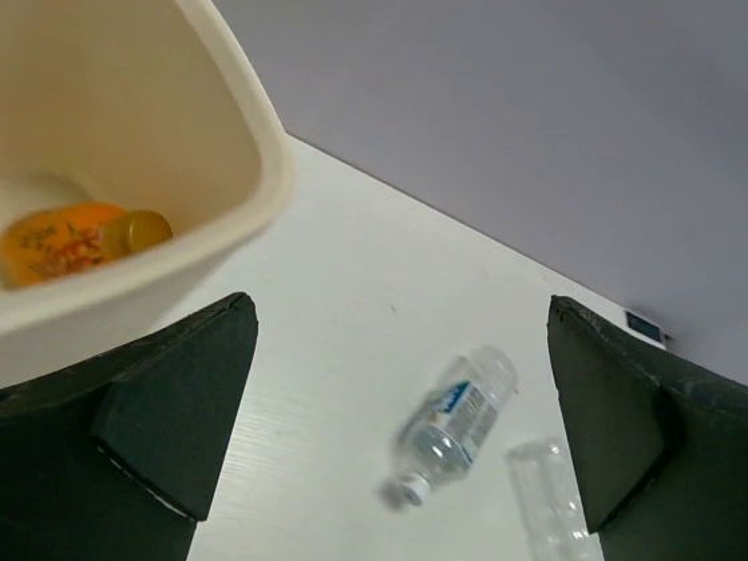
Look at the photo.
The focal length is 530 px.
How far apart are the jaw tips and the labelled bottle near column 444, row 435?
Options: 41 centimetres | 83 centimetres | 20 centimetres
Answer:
41 centimetres
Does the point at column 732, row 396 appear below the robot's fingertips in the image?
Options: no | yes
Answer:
yes
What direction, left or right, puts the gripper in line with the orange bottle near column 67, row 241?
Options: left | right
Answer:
left
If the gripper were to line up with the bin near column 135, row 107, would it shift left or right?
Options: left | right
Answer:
left
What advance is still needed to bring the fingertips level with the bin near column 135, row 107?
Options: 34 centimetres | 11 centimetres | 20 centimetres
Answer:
20 centimetres
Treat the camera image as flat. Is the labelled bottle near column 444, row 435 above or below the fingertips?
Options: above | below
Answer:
below
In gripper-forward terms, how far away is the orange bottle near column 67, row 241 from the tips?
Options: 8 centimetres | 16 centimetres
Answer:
16 centimetres
